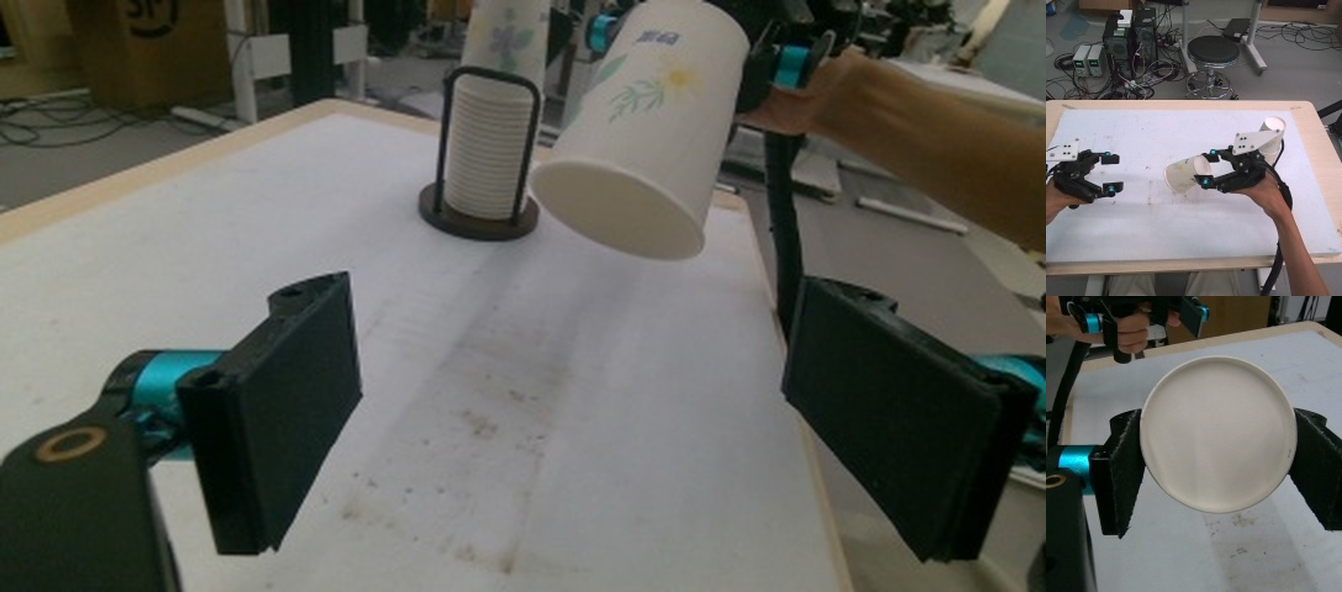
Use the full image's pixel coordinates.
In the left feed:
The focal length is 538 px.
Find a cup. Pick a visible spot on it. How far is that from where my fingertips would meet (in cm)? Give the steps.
Where the fingertips would meet: at (569, 331), depth ≈ 11.4 cm
Cup: at (642, 122), depth ≈ 17.8 cm
Forward = object depth - fingertip depth = 17.8 - 11.4 = 6.4 cm
Right of the fingertips ≈ 3.0 cm
Down from the fingertips ≈ -6.5 cm
Straight-line distance = sqrt(forward^2 + right^2 + down^2) = sqrt(6.4^2 + 3.0^2 + (-6.5)^2) = 9.6 cm
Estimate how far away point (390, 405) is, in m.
0.278
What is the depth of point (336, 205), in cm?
45.2
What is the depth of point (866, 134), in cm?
32.2
